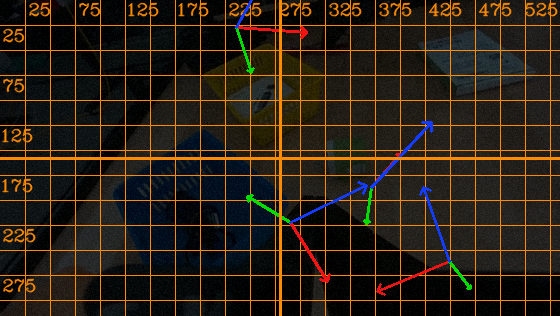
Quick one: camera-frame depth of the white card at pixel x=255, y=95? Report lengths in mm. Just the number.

409

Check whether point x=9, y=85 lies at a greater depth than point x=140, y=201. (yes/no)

yes

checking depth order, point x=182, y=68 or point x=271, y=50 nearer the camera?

point x=271, y=50

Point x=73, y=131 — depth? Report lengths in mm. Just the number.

2439

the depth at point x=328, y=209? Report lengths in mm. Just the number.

91

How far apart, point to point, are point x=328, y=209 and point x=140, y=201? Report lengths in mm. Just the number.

264

